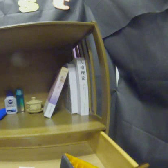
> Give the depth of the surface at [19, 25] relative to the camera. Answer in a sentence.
Seen from the camera, the surface at [19, 25] lies at a depth of 327 mm.
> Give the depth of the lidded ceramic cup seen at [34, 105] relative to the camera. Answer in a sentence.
Seen from the camera, the lidded ceramic cup seen at [34, 105] lies at a depth of 567 mm.
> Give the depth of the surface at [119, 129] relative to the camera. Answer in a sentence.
Seen from the camera, the surface at [119, 129] lies at a depth of 1007 mm.
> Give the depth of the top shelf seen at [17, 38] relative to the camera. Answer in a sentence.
Seen from the camera, the top shelf seen at [17, 38] lies at a depth of 413 mm.
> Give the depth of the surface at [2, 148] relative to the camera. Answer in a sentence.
Seen from the camera, the surface at [2, 148] lies at a depth of 357 mm.
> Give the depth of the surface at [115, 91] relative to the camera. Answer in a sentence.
Seen from the camera, the surface at [115, 91] lies at a depth of 1107 mm.
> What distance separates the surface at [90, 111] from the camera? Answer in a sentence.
Seen from the camera, the surface at [90, 111] lies at a depth of 534 mm.
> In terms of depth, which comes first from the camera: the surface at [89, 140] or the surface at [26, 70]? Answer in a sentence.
Comparing the surface at [89, 140] with the surface at [26, 70], the nearer to the camera is the surface at [89, 140].
